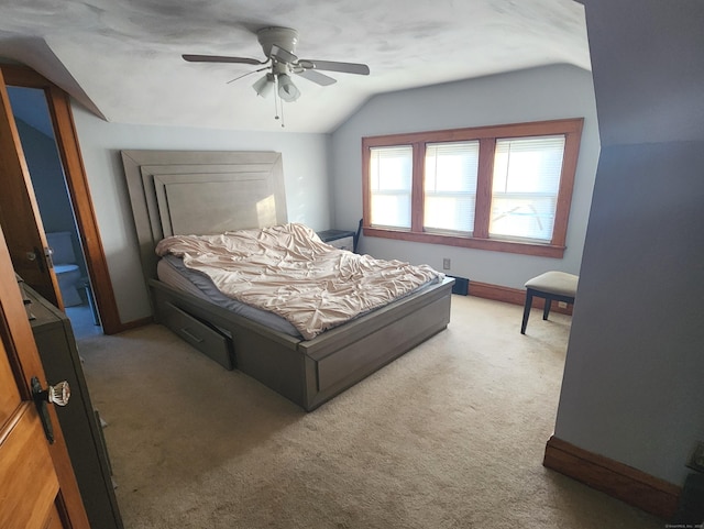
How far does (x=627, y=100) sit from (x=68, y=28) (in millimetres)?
2769

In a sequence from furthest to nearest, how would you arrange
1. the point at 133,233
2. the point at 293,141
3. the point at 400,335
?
the point at 293,141 → the point at 133,233 → the point at 400,335

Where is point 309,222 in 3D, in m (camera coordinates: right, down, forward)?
(-0.58, -0.57, 4.85)

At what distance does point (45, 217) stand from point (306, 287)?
3.65 m

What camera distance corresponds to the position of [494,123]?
3.52m

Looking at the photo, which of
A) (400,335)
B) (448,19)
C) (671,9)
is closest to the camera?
(671,9)

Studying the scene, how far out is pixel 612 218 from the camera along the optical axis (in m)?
1.39

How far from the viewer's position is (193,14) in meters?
1.93

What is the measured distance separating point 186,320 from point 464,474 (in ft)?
7.71

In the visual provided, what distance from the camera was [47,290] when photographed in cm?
195

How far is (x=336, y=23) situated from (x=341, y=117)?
2.39 meters

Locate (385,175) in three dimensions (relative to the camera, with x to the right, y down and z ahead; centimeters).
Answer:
(43, -114, 452)

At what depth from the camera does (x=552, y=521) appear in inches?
57.8

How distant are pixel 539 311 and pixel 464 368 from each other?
1472 mm

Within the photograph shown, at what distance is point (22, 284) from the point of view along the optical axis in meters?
1.48

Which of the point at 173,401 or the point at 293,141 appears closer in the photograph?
the point at 173,401

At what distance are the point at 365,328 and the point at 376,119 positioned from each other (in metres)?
3.00

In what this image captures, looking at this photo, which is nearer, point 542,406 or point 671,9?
point 671,9

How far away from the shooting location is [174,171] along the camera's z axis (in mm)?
3416

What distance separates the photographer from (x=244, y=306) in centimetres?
243

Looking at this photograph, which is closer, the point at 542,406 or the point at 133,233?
the point at 542,406

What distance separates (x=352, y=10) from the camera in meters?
1.97

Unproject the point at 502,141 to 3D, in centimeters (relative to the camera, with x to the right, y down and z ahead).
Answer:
(150, -123, 353)
